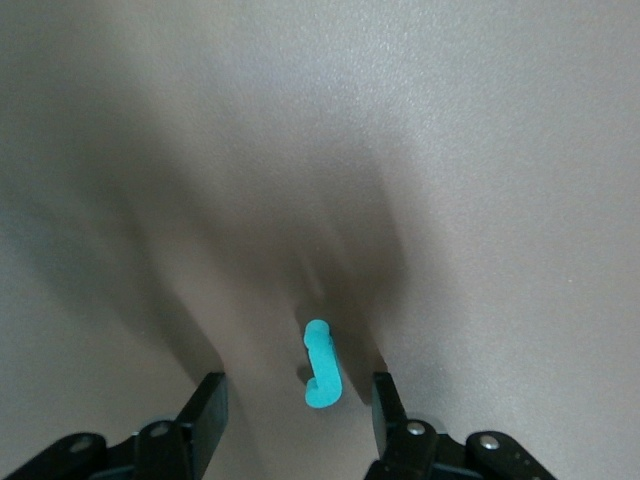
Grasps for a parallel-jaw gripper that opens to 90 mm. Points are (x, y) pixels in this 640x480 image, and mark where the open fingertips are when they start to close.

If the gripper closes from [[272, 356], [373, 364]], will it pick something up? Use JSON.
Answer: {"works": true}

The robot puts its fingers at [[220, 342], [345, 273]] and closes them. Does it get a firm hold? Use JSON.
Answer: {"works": false, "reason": "misses"}

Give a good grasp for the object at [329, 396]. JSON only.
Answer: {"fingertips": [[278, 362], [368, 362]]}

